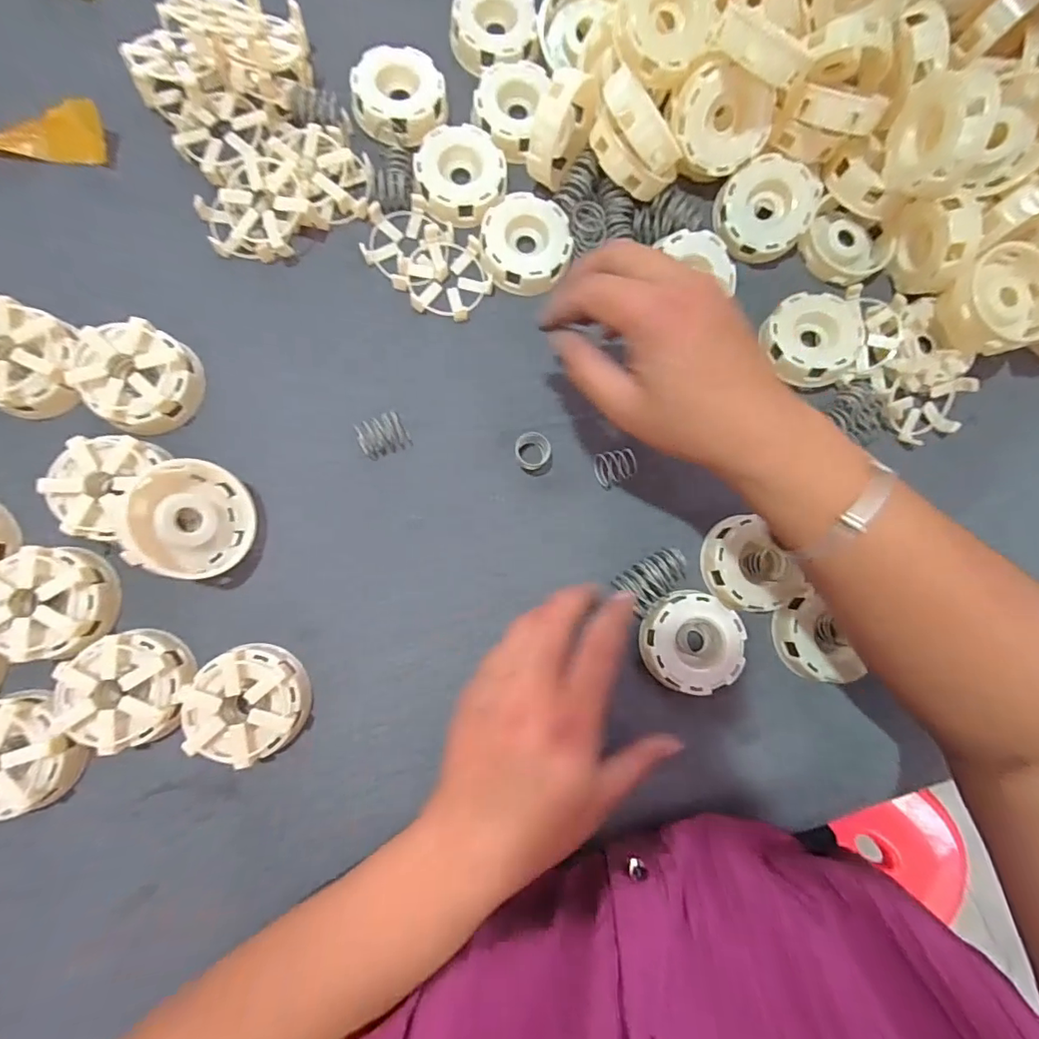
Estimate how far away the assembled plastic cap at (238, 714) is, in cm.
30.9
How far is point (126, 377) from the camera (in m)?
0.31
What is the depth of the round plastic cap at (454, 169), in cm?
36.7
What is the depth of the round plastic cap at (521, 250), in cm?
36.6
